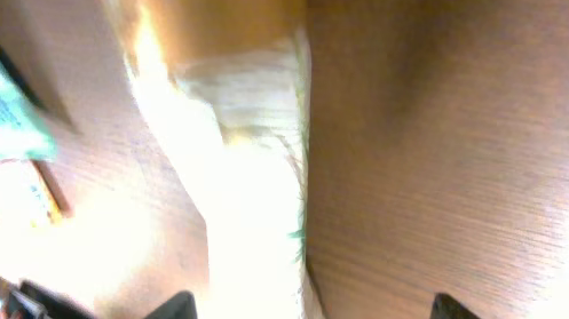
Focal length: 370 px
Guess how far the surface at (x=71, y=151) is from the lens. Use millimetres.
Maybe 245 mm.

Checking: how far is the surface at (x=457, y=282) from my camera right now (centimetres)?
I'd say 13.7 cm.

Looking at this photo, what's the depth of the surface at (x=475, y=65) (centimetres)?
Estimated at 9.2 cm.

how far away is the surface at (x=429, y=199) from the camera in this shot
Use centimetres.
Maybe 12.3 cm.

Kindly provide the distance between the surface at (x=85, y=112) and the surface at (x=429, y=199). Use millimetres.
About 181 mm.

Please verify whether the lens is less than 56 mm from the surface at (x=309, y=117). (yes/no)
No.

